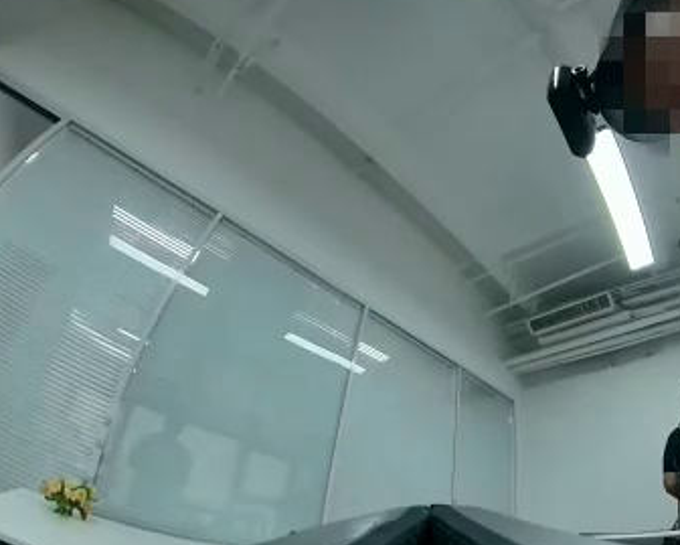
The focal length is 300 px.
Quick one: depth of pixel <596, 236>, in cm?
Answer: 224.7 cm
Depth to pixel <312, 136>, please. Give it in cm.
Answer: 264.7 cm
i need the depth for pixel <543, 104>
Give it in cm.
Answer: 180.8 cm
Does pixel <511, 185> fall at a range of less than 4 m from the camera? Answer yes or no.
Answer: yes
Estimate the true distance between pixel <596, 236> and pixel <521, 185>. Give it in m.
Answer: 0.929 m
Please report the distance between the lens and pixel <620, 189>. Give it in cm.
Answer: 136.2 cm
